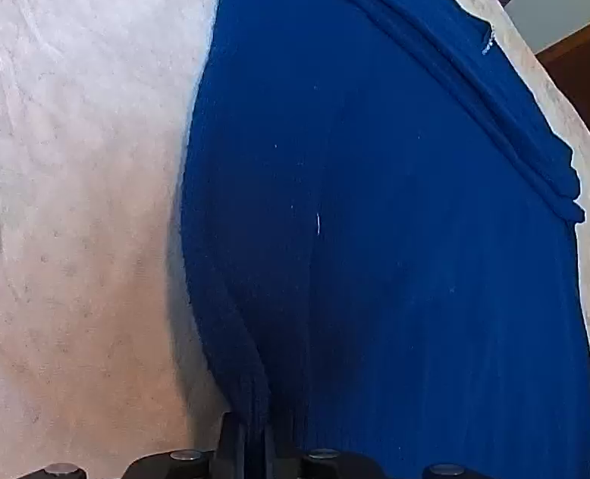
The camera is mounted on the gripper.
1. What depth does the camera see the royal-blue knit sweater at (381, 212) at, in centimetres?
27.6 cm.
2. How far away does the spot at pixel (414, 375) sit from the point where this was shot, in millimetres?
240 mm.
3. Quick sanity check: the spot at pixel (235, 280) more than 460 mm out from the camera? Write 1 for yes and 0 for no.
0
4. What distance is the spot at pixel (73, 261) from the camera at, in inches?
6.3 in.
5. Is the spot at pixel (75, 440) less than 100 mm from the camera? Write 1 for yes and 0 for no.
0
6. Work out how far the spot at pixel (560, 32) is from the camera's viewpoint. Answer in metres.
2.290 m.
